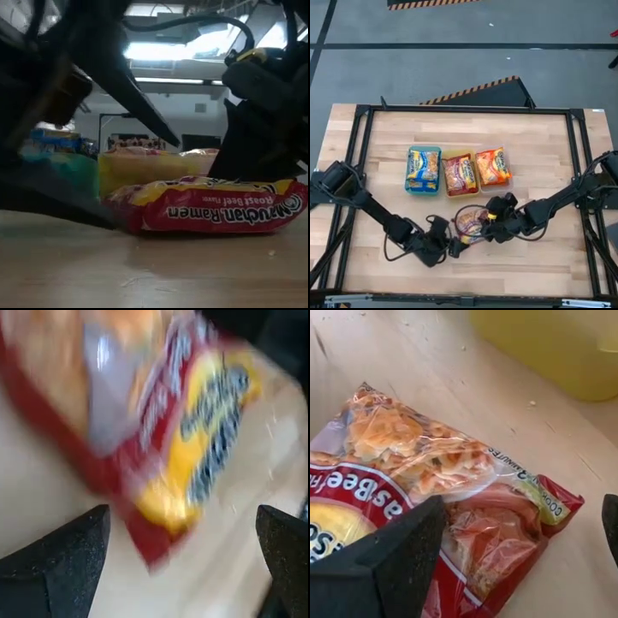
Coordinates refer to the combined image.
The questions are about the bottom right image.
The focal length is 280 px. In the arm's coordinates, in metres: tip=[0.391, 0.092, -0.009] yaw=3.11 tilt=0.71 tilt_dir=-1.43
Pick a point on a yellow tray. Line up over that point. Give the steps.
Yellow tray: at (583, 344)
Going straight down, the gripper lands at: (523, 511)
Error right in the image ≈ 0.029 m
Error up in the image ≈ 0.074 m
Image right, in the arm's axes = (cos(yaw), sin(yaw)) = (cos(3.11), sin(3.11)) = (-1.000, 0.032)
Image up, in the arm's axes = (-sin(yaw), cos(yaw)) = (-0.032, -1.000)
Move = error right × image right + error up × image up = 0.029 × (-1.000, 0.032) + 0.074 × (-0.032, -1.000) = (-0.031, -0.073) m
Target = tip + move = (0.391, 0.092) + (-0.031, -0.073) = (0.360, 0.019) m
Length of the move = √((-0.031)² + (-0.073)²) = 0.079 m
Lined up already (within 0.02 m)? 0.079 ≥ 0.02, so no
